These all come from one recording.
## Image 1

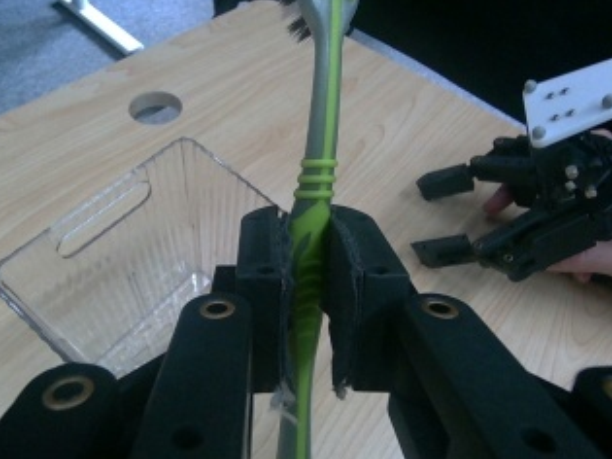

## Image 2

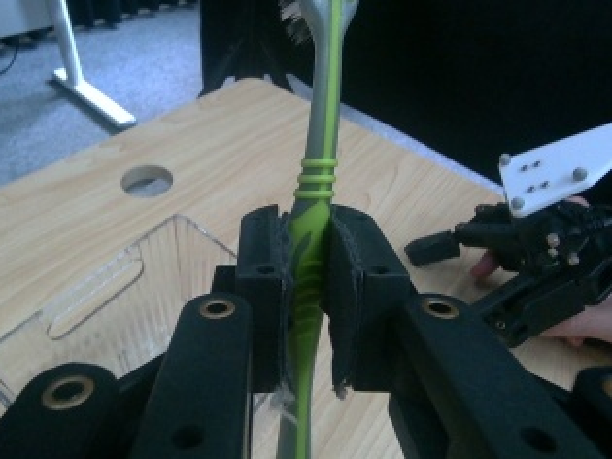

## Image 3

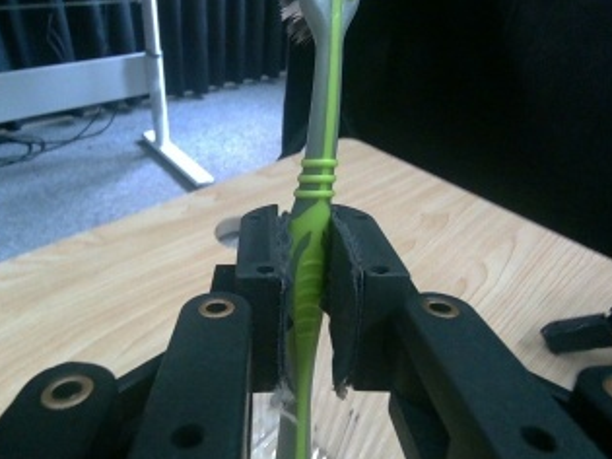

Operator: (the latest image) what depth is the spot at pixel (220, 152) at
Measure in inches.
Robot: 66.6 inches
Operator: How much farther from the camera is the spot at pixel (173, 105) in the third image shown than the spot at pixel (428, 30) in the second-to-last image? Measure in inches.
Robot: 34.5 inches
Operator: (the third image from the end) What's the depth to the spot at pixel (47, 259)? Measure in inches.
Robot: 6.8 inches
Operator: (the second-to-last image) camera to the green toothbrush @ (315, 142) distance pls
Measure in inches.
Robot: 3.9 inches
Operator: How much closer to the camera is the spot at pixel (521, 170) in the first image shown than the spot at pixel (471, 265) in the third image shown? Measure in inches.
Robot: 3.0 inches
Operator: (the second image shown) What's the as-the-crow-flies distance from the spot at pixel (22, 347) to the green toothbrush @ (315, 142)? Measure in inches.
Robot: 5.9 inches
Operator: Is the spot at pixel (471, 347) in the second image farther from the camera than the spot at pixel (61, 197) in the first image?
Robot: No
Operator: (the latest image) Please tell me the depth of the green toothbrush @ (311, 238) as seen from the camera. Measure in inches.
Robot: 3.9 inches
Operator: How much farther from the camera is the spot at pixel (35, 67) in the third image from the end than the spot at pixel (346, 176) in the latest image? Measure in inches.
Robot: 29.3 inches
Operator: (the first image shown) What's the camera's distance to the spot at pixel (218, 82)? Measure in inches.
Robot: 16.7 inches
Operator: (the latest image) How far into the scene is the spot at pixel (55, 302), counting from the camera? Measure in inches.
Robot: 11.6 inches
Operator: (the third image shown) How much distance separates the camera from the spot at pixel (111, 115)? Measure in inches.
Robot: 73.9 inches
